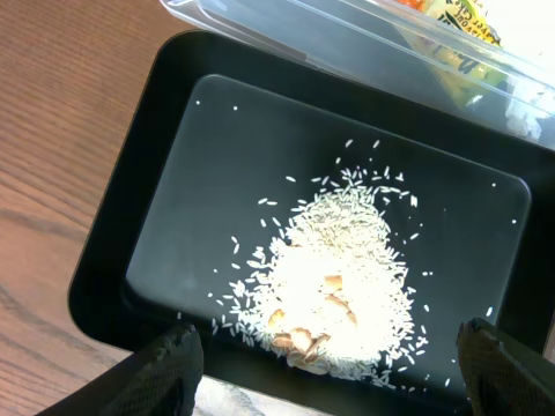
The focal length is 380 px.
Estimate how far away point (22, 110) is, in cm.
24.8
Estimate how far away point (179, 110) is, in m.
0.25
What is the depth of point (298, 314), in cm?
24.4
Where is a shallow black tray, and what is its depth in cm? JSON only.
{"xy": [256, 117], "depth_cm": 25.4}
